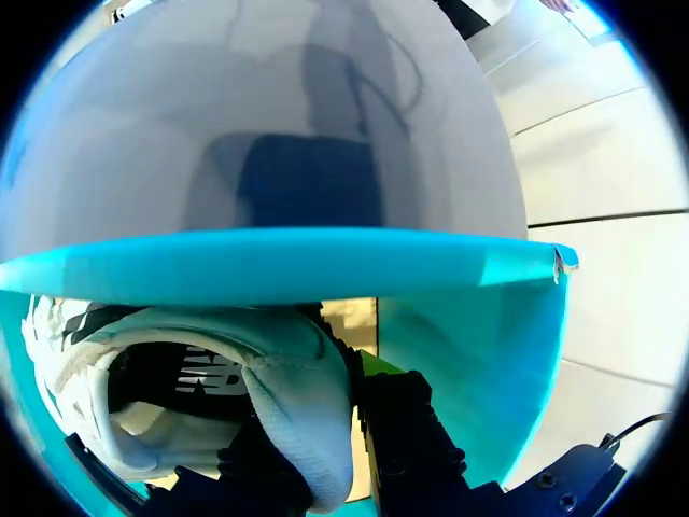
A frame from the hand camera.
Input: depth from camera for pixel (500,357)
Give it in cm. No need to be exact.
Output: It's about 6 cm away.
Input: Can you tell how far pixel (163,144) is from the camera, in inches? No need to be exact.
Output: It's about 5 in away.
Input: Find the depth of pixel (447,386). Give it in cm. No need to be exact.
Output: That's 9 cm.
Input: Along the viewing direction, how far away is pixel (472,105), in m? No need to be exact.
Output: That's 0.21 m.
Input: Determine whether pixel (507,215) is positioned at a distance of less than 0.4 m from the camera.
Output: Yes.
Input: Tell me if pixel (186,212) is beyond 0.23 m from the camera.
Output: No.
